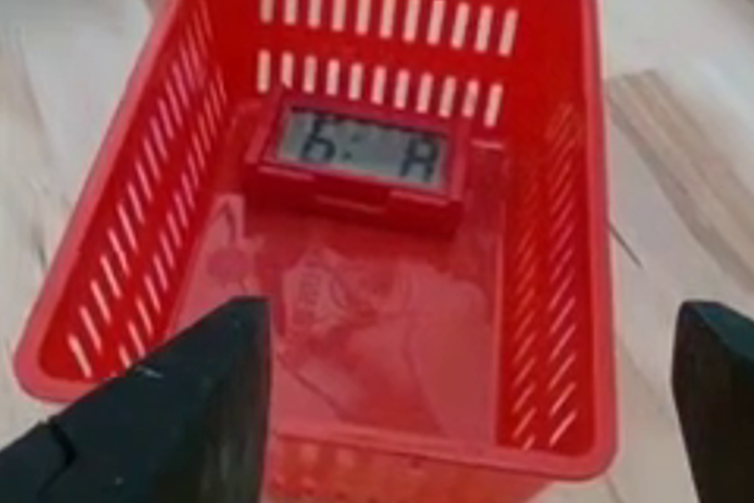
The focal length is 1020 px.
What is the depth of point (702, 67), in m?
0.36
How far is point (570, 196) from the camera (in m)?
0.24
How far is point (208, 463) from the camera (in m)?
0.08
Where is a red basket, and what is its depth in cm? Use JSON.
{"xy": [444, 334], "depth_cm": 26.8}
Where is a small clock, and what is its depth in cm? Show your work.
Pixel: (359, 161)
Opposite edges: (252, 143), (462, 179)
Size in the image = sqrt((462 - 252)**2 + (179 - 143)**2) = 213 px
True size ~ 6.1 cm
Depth = focal length * true size / size in the image = 1020 * 6.1 / 213 = 29.2 cm
